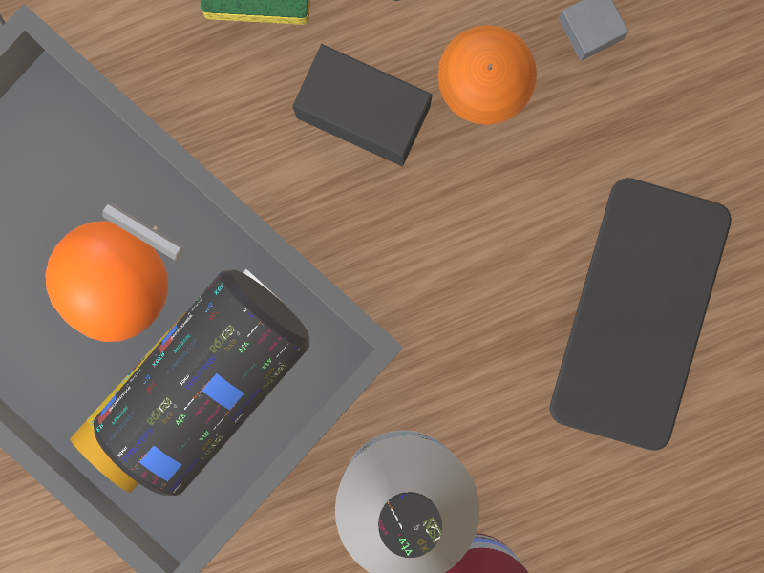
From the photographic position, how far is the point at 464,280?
1.26m

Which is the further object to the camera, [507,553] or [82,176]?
[82,176]

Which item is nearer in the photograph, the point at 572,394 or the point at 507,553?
the point at 507,553

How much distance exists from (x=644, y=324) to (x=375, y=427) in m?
0.18

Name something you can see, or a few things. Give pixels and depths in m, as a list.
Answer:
- block [592,26]: 1.241 m

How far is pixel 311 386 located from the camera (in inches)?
49.51

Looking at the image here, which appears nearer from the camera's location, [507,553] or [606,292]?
[507,553]

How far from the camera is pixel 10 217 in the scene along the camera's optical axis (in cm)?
126.3

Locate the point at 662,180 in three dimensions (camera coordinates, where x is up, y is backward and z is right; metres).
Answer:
(0.065, -1.267, 0.174)

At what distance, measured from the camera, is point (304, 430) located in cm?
118.5

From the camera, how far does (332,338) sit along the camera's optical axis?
4.131 feet

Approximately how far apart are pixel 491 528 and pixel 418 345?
12.1 centimetres

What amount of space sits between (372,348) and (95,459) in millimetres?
183

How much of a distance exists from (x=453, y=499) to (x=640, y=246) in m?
0.28

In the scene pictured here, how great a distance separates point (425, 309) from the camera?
126.3 cm

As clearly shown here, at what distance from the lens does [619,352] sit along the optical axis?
125.3 centimetres

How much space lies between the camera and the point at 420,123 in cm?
123.5

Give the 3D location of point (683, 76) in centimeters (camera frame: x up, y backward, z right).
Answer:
(13.0, -127.0, 18.7)
